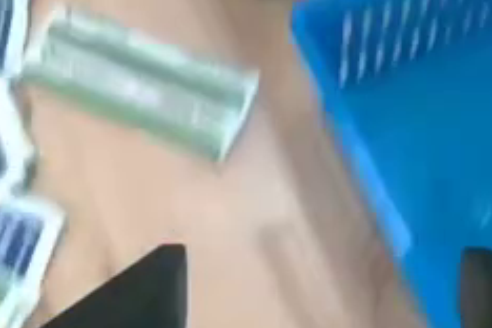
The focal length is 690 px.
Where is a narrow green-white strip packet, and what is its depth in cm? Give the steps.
Position in the image: (154, 87)
Edges: (38, 33), (245, 120)
Apparent size = √((245 - 38)² + (120 - 33)²) = 225 px
True size ≈ 8.7 cm
Distance from the camera = focal length × true size / apparent size = 690 × 8.7 / 225 = 26.7 cm
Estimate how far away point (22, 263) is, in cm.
23.8
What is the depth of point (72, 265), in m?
0.238
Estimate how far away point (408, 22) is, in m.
0.228
